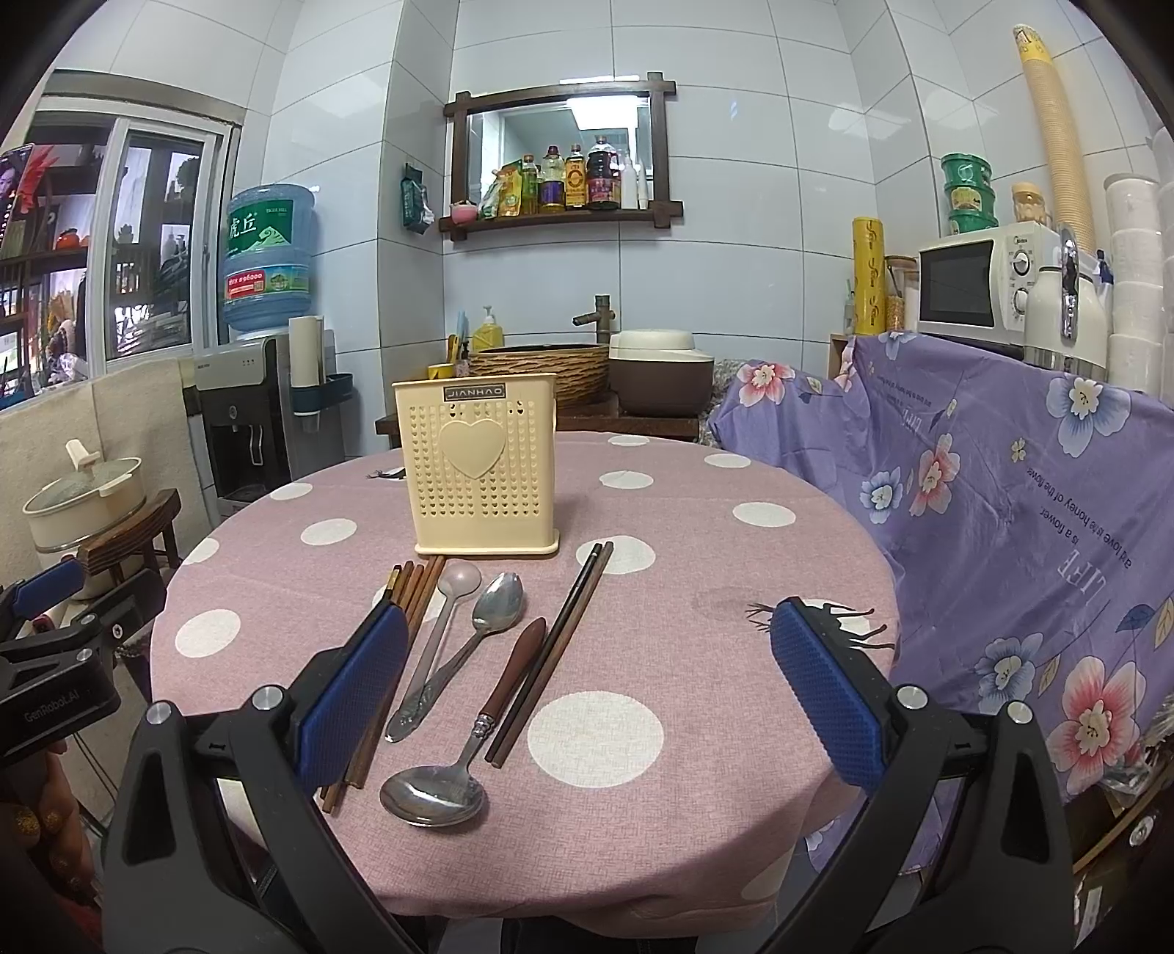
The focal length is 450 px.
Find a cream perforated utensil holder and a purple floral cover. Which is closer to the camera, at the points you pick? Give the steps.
Cream perforated utensil holder: pixel (478, 439), depth ≈ 36.9 cm
Purple floral cover: pixel (927, 425), depth ≈ 72.7 cm
Comparison: 36.9 < 72.7
Closer: cream perforated utensil holder
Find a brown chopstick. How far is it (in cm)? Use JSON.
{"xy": [503, 743], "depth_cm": 20.2}
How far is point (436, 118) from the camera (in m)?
1.12
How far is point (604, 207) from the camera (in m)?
1.15
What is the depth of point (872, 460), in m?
0.92
